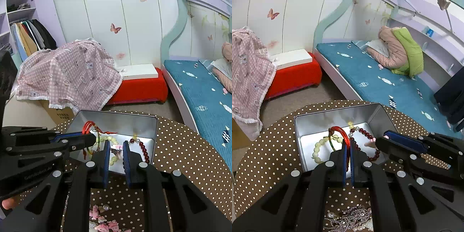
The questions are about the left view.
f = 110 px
the spot at (157, 102) z-depth = 50.0 inches
the small pink hair clip at (117, 148)/the spot at (102, 27) farther from lens = the spot at (102, 27)
closest to lens, the spot at (118, 68) or the spot at (131, 204) = the spot at (131, 204)
camera range to the spot at (71, 63) = 27.3 inches
range to the spot at (126, 199) = 5.5 inches
the spot at (82, 56) depth (from camera) = 31.6 inches
